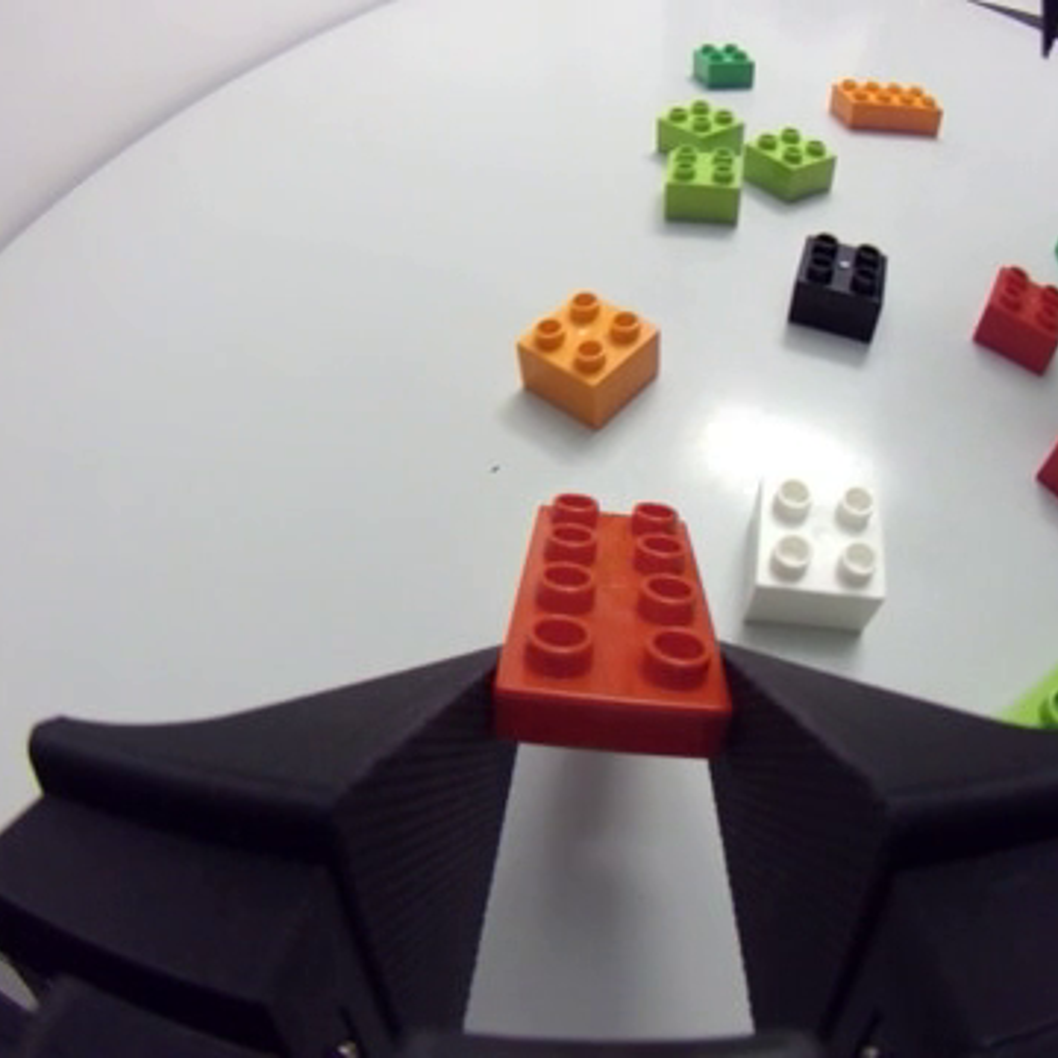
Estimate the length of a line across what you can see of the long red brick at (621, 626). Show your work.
Physical size ≈ 3.1 cm
Endpoints: (509, 614), (711, 636)
Size in the image = √((711 − 509)² + (636 − 614)²) = 203 px
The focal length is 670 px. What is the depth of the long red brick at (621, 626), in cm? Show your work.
Distance = focal length × physical size / size in the image = 670 × 3.1 / 203 = 10.2 cm
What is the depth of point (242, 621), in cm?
16.3
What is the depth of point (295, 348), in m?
0.23
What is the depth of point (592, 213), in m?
0.27
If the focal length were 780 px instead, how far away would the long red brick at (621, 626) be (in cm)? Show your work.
Distance = focal length × physical size / size in the image = 780 × 3.1 / 203 = 11.9 cm
